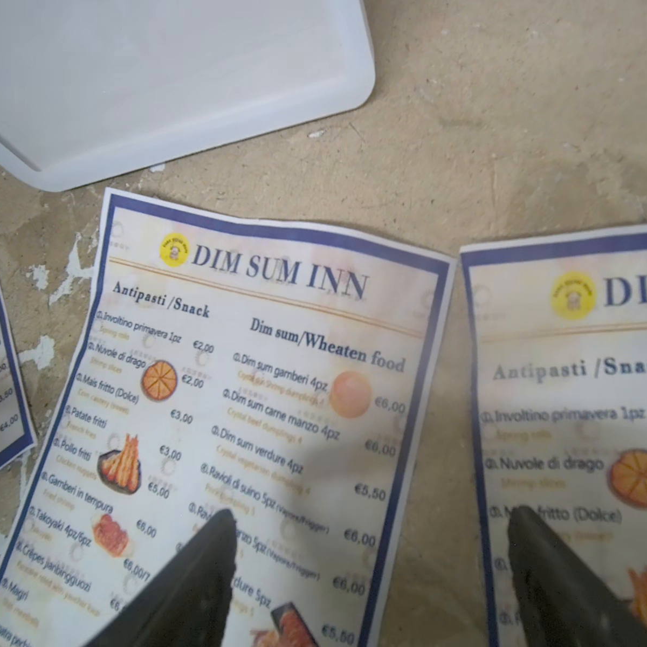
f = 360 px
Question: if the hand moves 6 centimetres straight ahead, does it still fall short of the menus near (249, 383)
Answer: No.

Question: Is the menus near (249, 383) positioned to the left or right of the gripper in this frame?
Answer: Left.

